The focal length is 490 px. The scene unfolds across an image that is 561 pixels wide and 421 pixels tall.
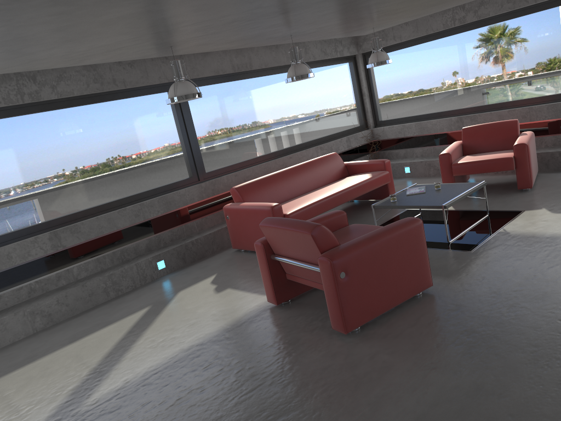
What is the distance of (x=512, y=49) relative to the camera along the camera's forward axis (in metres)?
7.76

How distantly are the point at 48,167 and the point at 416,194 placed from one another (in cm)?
447

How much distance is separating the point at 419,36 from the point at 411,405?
7.36 metres

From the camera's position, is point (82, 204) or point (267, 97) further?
point (267, 97)

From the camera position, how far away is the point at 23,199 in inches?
223

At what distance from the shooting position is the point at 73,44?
3.90 meters

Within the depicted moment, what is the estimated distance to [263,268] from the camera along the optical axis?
4504 mm

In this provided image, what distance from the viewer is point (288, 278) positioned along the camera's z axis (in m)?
4.54

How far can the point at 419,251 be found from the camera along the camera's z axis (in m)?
4.08

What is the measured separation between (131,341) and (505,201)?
4872 millimetres

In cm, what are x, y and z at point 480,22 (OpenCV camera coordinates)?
(327, -307, 792)

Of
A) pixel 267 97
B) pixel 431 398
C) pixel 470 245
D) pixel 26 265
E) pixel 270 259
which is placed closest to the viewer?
pixel 431 398

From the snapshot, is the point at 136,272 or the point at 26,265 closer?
the point at 26,265

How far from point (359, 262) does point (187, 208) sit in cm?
384

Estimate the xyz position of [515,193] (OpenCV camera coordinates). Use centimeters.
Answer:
(319, -23, 658)

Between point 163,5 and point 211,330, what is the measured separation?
8.93ft

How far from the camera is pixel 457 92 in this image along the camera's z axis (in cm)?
860

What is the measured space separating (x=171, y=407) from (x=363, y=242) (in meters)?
1.84

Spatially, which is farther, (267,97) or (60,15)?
(267,97)

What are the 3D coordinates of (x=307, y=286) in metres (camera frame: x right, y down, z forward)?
(0.26, 0.74, 4.71)

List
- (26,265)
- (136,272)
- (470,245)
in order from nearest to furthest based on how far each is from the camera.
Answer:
(470,245), (26,265), (136,272)

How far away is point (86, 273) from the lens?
237 inches

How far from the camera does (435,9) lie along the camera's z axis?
681cm
